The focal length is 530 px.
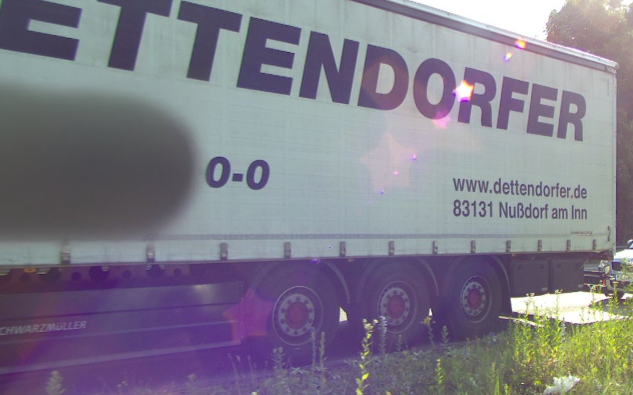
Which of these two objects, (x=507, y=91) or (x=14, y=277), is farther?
(x=507, y=91)

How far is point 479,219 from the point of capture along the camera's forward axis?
675 centimetres

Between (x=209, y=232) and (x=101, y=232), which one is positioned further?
(x=209, y=232)

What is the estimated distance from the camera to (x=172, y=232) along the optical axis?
4.78 meters

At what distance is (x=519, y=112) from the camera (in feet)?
23.5

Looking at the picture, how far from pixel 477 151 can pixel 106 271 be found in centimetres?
473

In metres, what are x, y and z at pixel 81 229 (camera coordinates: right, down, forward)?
(-1.94, 0.26, 4.51)

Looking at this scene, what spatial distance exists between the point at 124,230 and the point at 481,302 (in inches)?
178

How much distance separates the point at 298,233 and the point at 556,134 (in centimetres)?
449

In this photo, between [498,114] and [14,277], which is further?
[498,114]

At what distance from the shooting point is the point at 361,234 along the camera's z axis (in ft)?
19.3

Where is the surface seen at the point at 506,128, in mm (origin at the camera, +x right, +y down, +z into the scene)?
(2576, -890, 7088)

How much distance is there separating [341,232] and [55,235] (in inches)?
107

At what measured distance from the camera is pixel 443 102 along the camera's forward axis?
21.4ft

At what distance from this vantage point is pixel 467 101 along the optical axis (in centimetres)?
671

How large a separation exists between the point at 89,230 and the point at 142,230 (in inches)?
16.6

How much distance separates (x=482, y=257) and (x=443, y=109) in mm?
1939

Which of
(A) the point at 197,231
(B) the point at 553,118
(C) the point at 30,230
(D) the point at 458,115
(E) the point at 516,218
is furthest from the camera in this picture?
(B) the point at 553,118

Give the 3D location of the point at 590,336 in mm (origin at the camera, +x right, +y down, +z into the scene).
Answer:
(2642, 1280, 4902)

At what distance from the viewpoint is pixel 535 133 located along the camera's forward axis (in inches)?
289

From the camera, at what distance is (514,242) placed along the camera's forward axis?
7.07 meters

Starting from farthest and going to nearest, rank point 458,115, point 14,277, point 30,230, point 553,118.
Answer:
1. point 553,118
2. point 458,115
3. point 14,277
4. point 30,230

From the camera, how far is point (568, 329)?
201 inches
